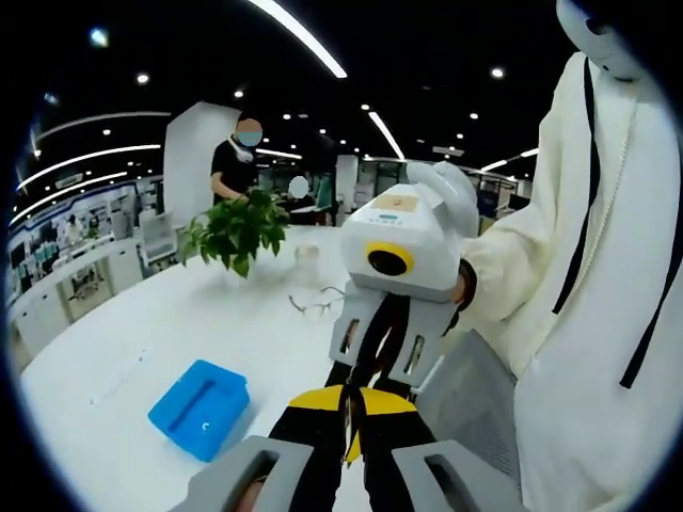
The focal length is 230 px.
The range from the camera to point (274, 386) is 35.1 centimetres.
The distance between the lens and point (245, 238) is 59.2 centimetres.
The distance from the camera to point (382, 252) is 10.9 centimetres.
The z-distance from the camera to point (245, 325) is 50.9 centimetres.
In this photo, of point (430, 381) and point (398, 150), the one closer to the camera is point (430, 381).
